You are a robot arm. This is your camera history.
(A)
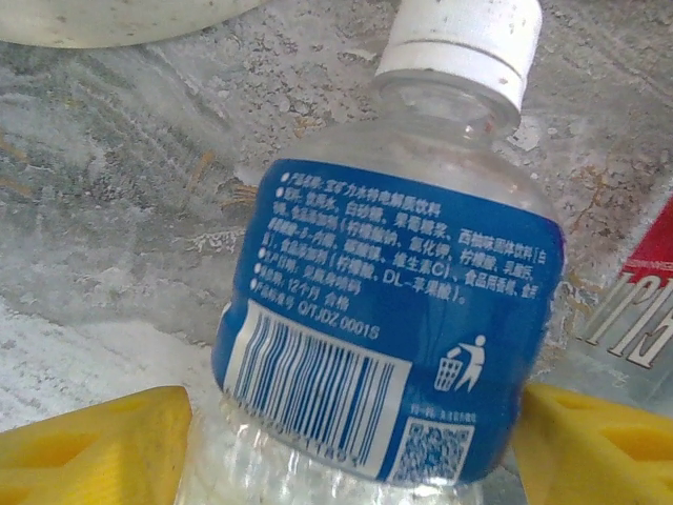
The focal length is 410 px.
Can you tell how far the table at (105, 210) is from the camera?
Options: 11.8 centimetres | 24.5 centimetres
11.8 centimetres
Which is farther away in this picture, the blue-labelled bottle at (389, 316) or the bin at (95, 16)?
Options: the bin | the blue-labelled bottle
the bin
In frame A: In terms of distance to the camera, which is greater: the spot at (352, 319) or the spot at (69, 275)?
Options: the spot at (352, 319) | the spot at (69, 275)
the spot at (69, 275)
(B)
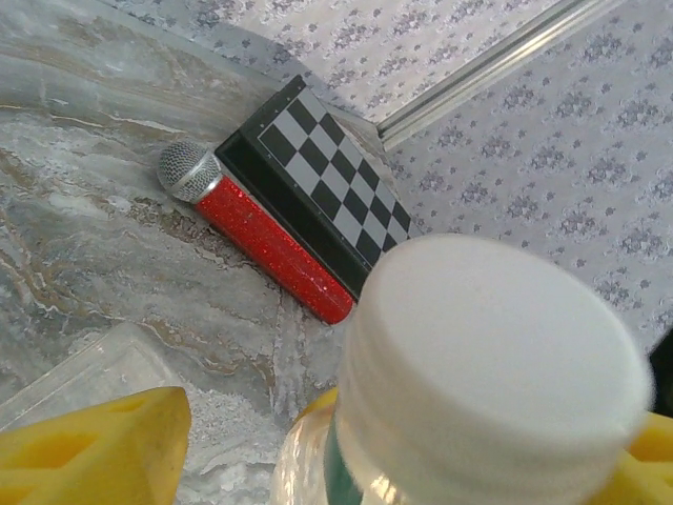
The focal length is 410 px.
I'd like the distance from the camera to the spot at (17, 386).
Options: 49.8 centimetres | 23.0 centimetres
23.0 centimetres
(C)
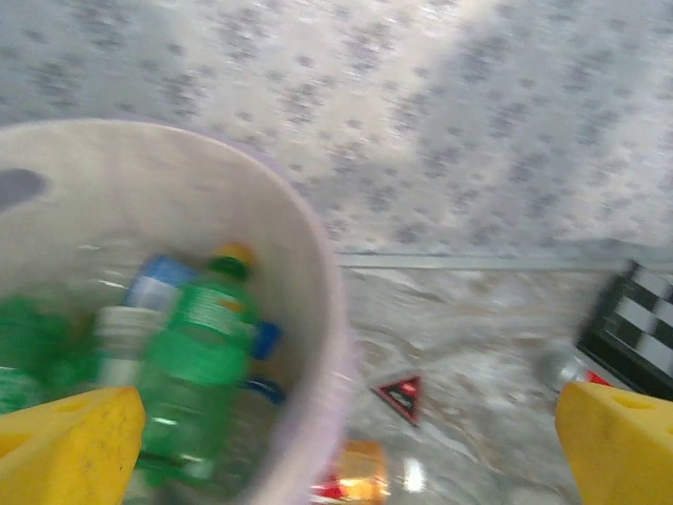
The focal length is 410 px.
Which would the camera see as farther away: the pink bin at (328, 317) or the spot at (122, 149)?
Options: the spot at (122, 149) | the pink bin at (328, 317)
the spot at (122, 149)
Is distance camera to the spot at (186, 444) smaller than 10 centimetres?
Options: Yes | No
No
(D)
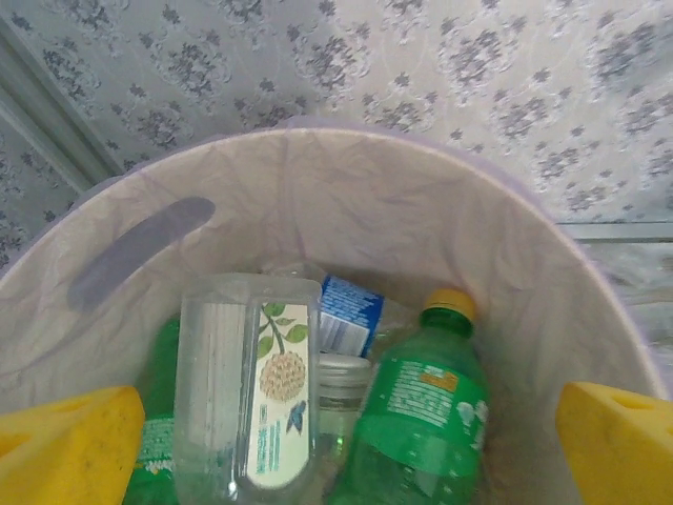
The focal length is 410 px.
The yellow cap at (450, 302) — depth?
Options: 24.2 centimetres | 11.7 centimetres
24.2 centimetres
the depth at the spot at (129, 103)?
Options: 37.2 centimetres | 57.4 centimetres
37.2 centimetres
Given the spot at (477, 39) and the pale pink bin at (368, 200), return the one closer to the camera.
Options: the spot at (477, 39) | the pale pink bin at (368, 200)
the pale pink bin at (368, 200)
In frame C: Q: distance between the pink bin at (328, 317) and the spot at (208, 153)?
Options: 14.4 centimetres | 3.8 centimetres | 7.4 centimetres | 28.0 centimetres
14.4 centimetres
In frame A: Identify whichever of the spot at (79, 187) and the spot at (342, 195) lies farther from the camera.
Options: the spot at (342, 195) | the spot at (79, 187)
the spot at (79, 187)
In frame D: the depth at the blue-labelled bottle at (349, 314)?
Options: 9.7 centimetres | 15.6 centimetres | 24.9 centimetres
24.9 centimetres
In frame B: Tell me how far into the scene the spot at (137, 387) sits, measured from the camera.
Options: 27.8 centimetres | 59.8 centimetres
27.8 centimetres
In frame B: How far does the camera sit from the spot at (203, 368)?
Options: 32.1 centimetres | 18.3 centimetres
32.1 centimetres
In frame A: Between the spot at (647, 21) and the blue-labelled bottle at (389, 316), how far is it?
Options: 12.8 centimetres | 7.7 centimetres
12.8 centimetres
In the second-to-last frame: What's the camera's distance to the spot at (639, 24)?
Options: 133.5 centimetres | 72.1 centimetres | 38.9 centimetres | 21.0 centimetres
38.9 centimetres
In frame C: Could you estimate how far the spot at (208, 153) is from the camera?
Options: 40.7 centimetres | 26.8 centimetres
26.8 centimetres
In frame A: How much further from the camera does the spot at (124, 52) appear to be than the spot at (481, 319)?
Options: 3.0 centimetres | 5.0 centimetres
5.0 centimetres
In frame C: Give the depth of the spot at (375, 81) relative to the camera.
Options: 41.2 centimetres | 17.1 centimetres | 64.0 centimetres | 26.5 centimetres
41.2 centimetres
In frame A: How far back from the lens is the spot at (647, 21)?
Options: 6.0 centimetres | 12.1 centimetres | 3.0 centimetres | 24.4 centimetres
12.1 centimetres
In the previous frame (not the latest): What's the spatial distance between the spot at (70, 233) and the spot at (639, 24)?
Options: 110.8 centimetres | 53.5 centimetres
53.5 centimetres
